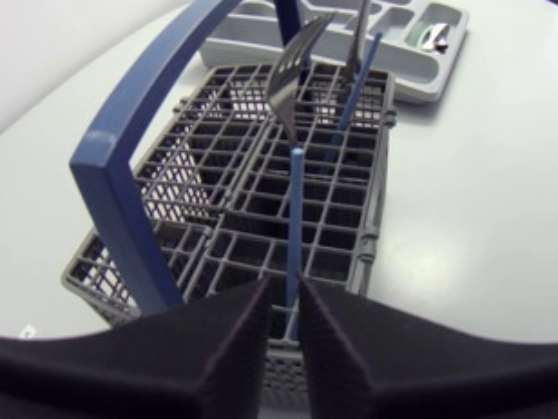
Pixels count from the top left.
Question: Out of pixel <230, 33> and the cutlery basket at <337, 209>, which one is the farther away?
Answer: pixel <230, 33>

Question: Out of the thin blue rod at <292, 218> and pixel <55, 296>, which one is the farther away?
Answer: pixel <55, 296>

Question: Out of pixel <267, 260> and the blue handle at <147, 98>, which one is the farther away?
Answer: pixel <267, 260>

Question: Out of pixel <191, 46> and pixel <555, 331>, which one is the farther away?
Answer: pixel <555, 331>

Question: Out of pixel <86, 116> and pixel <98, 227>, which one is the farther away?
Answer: pixel <86, 116>

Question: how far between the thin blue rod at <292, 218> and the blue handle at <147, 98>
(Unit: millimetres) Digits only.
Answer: 65

